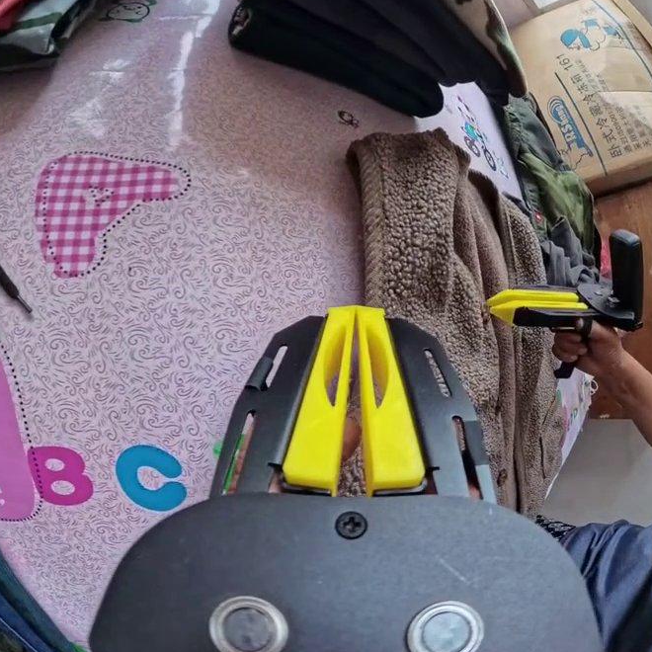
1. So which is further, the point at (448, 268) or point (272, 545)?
the point at (448, 268)
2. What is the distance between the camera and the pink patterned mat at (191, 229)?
18.8 centimeters
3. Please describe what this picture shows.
The picture shows a gripper held above a patterned surface decorated with letters, with a fleecy garment and other folded clothing nearby, a cardboard box in the corner, and a hand holding a second gripper at the right.
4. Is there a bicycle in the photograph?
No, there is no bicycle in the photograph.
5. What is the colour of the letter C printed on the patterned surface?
Blue
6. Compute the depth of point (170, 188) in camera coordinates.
18.0 centimeters
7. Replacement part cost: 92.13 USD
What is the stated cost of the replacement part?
The stated cost of the replacement part is 92.13 USD.
